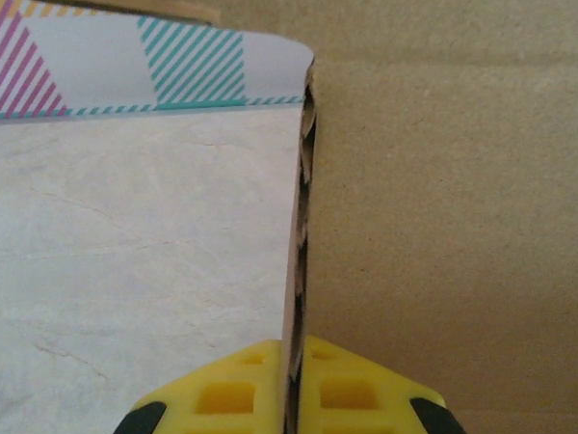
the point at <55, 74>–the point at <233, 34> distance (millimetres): 165
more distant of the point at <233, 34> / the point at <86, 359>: point at <233, 34>
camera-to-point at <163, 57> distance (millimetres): 338
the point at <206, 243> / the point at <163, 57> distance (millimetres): 184
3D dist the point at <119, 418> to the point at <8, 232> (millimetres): 162
